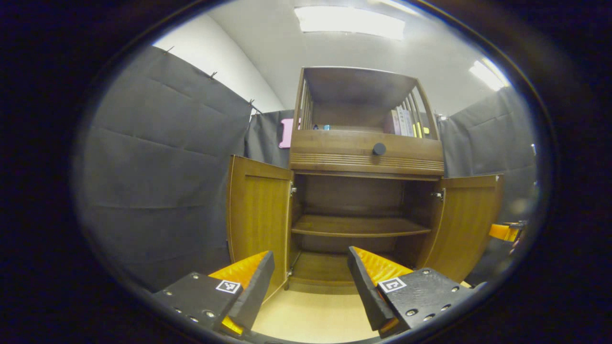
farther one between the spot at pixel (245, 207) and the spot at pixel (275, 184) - the spot at pixel (275, 184)
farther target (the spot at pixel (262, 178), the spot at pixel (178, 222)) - the spot at pixel (178, 222)
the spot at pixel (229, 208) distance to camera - 26 cm
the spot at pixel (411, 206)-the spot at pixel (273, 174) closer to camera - the spot at pixel (273, 174)
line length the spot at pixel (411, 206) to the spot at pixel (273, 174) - 79 cm
